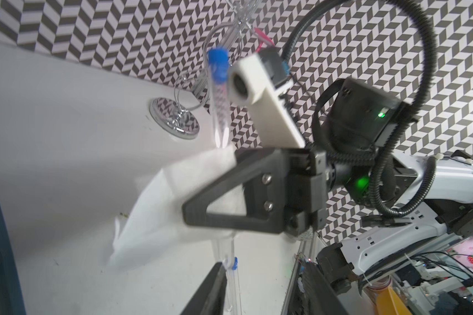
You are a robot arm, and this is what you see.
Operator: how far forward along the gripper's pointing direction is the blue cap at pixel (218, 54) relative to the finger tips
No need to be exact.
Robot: Looks like 11 cm.
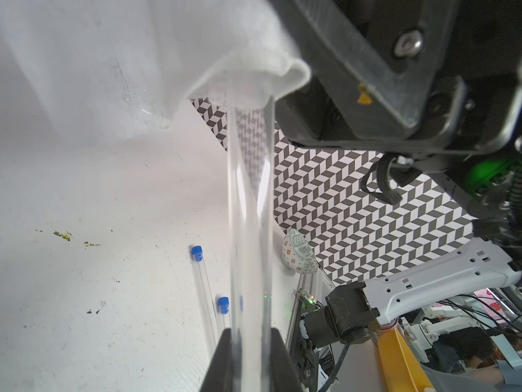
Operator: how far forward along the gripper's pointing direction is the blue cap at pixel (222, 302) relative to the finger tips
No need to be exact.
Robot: Looks like 17 cm.
